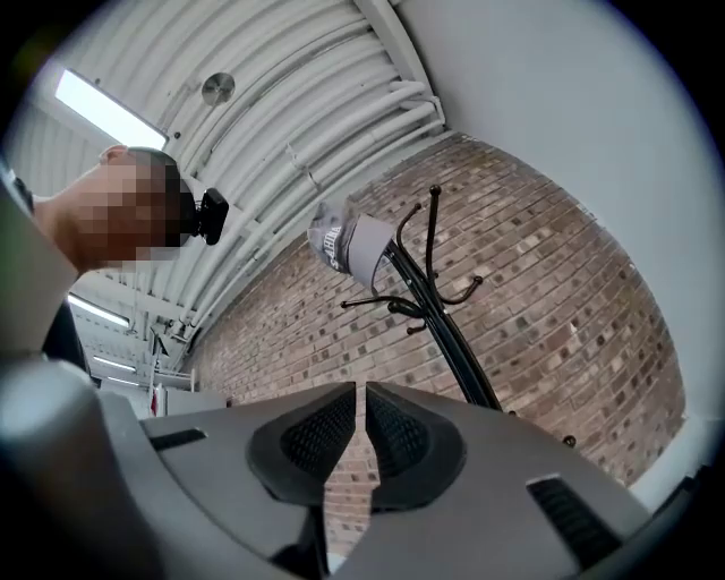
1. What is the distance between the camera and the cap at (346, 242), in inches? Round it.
12
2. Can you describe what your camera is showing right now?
A gray cap hangs on a black coat rack by a brick wall, with gripper fingers in the foreground and a person with a blurred face at the left.
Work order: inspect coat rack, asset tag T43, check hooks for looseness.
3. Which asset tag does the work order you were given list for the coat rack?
T43
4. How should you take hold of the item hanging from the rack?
Pinch it gently by the brim.
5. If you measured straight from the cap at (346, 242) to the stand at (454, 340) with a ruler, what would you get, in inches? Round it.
11
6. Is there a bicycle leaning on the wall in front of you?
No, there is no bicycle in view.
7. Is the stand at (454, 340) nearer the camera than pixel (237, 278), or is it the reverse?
stand at (454, 340)
